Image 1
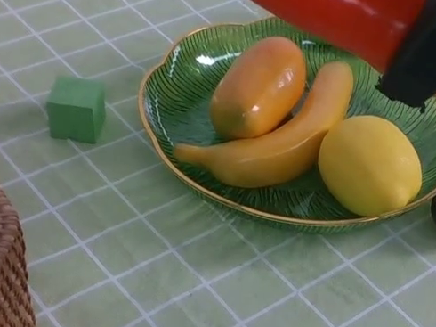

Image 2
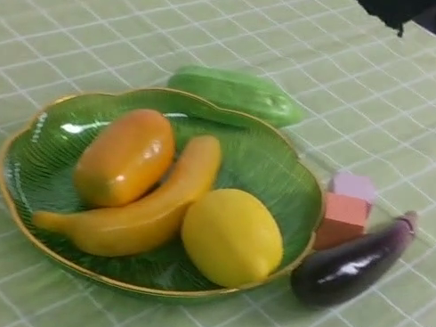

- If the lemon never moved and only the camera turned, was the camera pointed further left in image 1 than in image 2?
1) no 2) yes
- 2
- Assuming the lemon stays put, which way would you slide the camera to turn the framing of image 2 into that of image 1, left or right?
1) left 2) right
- 1
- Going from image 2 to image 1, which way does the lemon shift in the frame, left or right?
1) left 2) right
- 2
